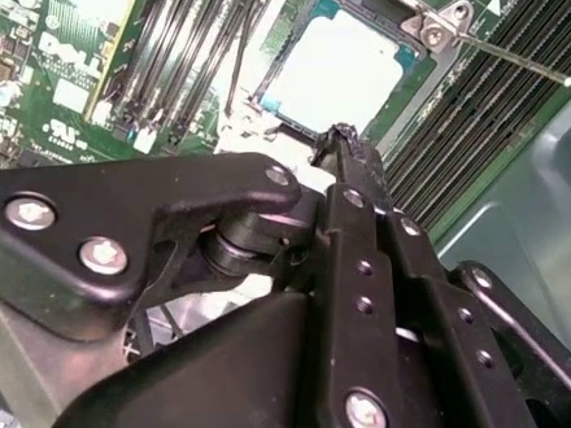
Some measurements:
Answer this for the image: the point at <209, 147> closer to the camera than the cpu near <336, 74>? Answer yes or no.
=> no
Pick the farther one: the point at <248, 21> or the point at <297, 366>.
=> the point at <248, 21>
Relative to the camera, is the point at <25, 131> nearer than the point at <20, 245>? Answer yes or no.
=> no
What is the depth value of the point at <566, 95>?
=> 21.1 cm
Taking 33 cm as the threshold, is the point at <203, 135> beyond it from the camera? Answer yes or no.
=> no
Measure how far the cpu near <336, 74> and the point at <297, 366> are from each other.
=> 15.3 cm
